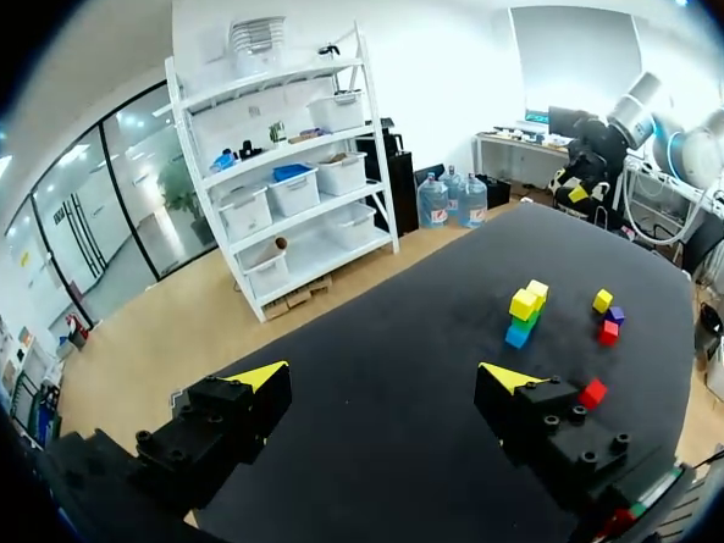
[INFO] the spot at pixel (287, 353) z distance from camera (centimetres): 43
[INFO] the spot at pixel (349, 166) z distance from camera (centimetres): 150
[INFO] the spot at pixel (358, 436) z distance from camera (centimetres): 29
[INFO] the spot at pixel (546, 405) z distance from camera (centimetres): 6
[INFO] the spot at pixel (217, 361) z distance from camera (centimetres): 133
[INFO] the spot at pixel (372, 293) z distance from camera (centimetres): 52
